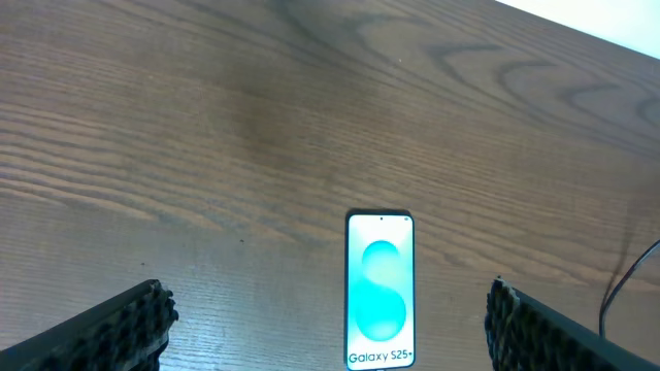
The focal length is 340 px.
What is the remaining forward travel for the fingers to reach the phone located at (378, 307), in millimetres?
183 millimetres.

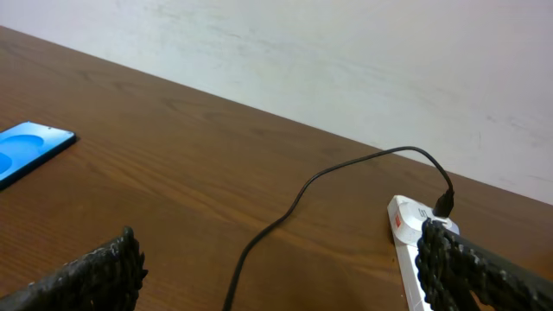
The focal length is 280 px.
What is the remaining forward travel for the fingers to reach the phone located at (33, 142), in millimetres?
252 millimetres.

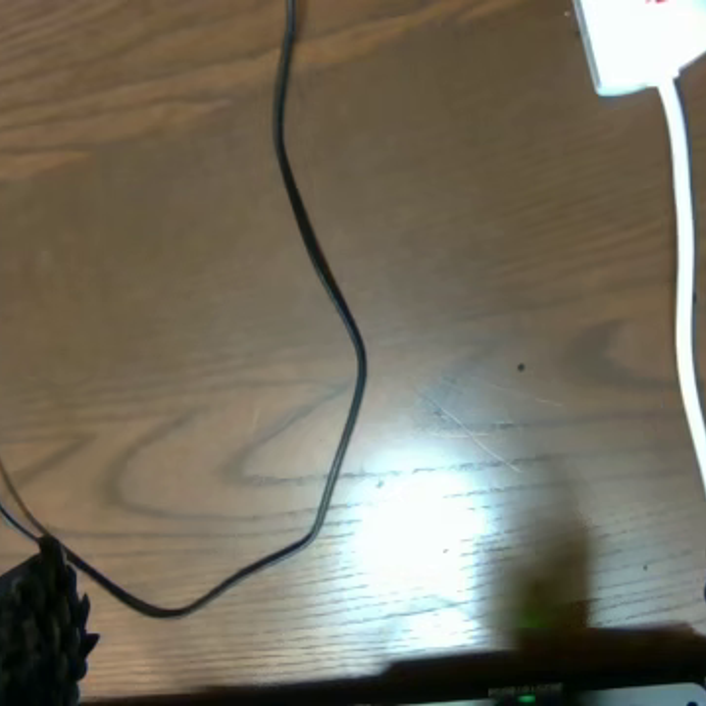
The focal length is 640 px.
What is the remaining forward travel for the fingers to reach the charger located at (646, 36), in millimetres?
273 millimetres.

